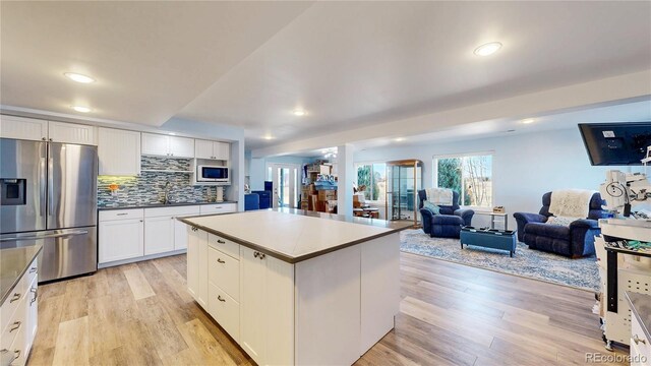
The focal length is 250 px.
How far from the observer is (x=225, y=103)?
3340 mm

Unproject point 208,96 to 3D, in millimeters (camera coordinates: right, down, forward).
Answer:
(-1459, -1080, 3092)

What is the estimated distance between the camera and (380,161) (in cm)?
779

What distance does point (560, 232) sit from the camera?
409 cm

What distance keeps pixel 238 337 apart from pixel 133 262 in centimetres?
311

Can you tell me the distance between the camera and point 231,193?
5.00 m

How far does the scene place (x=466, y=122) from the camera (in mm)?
3453

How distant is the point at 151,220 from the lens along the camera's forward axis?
3.95m

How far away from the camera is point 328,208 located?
7938mm

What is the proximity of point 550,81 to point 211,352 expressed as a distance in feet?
13.2

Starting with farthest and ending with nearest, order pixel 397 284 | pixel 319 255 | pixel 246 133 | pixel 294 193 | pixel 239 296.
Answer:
pixel 294 193, pixel 246 133, pixel 397 284, pixel 239 296, pixel 319 255

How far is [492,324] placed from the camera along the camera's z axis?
2176 millimetres

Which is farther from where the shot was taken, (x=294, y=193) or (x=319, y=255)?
(x=294, y=193)

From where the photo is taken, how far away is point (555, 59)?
2.15 meters

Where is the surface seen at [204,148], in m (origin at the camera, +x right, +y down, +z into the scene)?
(-2.28, -0.65, 4.71)

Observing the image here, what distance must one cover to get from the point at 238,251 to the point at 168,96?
1.82 m

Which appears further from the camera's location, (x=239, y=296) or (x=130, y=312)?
(x=130, y=312)

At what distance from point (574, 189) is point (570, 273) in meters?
2.34

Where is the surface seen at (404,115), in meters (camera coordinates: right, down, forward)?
(1.23, -1.05, 3.87)

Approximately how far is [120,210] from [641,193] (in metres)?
5.67

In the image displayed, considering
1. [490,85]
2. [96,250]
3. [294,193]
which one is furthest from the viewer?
[294,193]

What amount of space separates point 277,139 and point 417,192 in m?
3.96

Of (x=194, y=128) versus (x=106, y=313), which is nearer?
(x=106, y=313)
